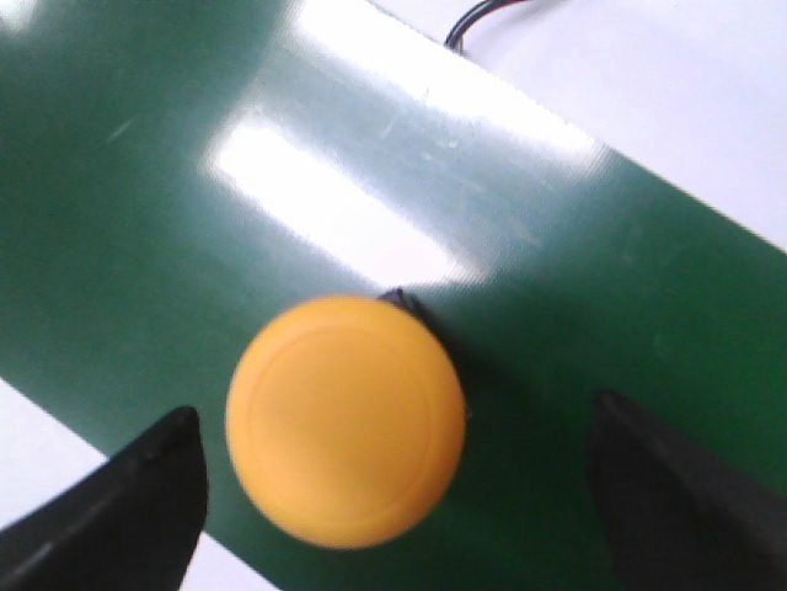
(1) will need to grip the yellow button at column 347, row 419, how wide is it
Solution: 4.1 cm
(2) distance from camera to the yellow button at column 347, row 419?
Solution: 9.9 cm
